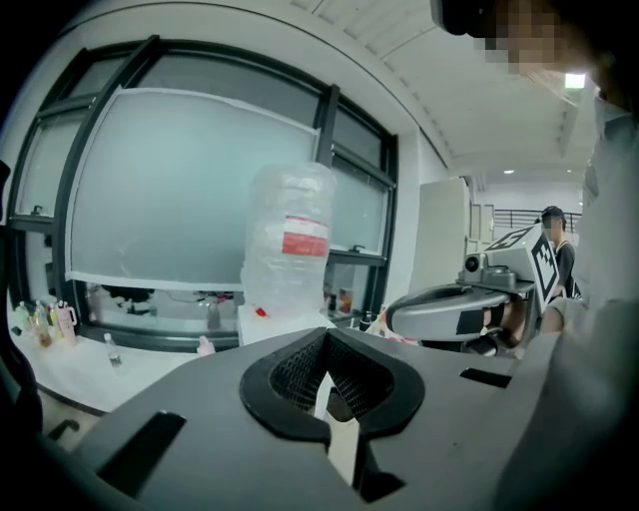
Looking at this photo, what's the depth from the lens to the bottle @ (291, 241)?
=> About 38.3 centimetres.
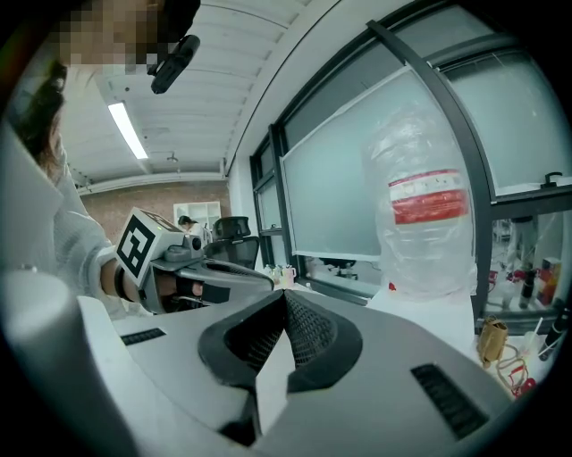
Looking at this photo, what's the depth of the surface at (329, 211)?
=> About 116.5 centimetres.
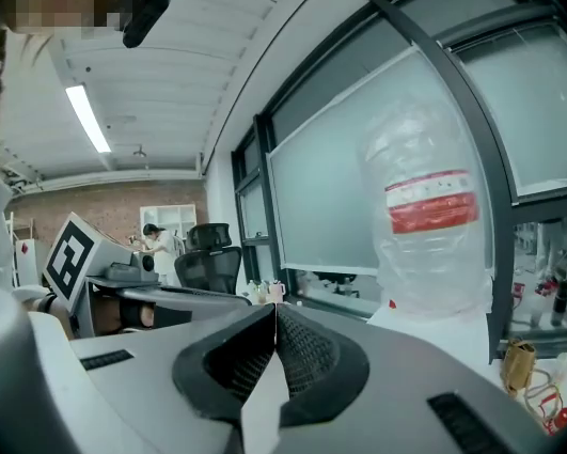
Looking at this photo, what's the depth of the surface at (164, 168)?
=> About 263.2 centimetres.
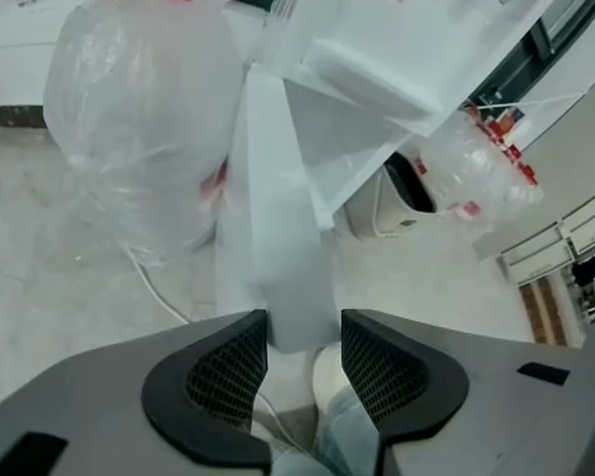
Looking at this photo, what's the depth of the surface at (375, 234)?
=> About 62.3 centimetres.
